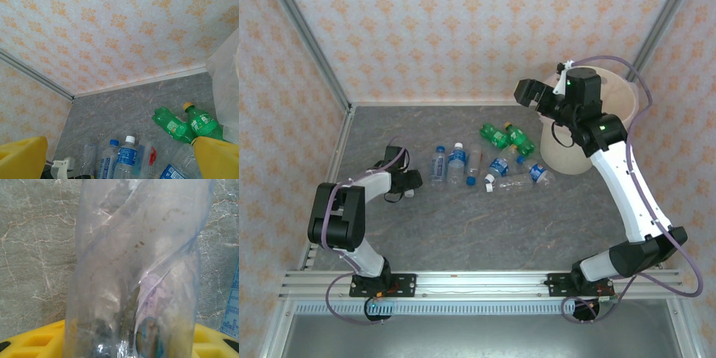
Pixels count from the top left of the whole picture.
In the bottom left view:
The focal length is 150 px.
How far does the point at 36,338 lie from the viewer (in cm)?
7.1

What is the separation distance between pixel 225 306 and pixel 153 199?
9.9 cm

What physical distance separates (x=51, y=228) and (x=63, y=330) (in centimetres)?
6.0

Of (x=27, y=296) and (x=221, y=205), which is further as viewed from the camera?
(x=221, y=205)

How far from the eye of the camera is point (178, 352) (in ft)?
0.189

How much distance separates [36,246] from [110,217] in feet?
0.160

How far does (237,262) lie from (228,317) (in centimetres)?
4.3

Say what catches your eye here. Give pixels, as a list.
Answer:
- clear bottle [138, 272]

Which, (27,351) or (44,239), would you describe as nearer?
(27,351)

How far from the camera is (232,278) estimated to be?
11.5 centimetres

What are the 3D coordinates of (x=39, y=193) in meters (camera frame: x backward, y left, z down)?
(-0.088, 0.048, -0.046)

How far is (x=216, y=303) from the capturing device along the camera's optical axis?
0.113 meters

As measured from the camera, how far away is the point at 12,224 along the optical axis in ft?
0.282

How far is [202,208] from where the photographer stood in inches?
4.32

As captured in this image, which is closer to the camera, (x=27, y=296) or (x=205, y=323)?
(x=27, y=296)

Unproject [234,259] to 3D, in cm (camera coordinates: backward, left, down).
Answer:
(-11.4, -9.2, -0.7)

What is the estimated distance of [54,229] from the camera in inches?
3.55

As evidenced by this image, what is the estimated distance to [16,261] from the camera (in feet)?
0.286
